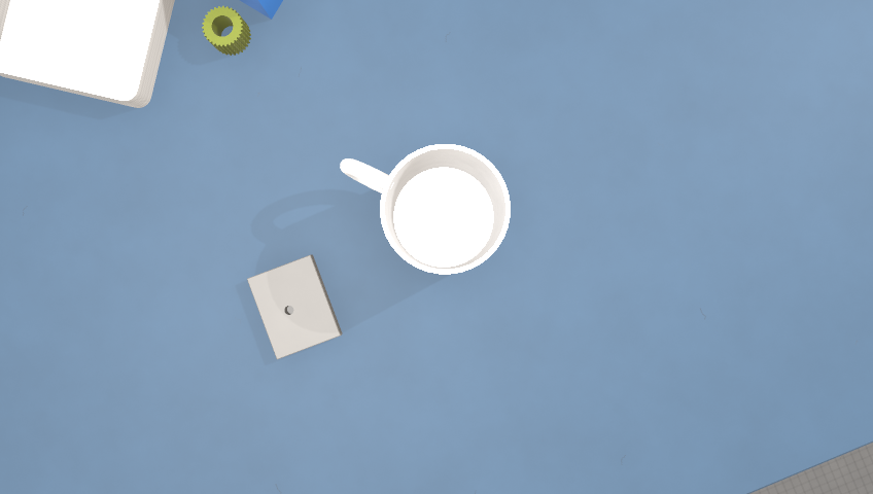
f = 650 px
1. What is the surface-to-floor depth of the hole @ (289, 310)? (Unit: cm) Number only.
1
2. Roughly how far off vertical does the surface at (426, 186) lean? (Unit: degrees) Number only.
90
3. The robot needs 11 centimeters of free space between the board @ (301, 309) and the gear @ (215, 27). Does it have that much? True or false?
true
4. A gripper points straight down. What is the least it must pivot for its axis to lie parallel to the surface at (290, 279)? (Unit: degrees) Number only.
90
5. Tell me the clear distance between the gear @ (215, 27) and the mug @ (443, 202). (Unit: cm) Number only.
12
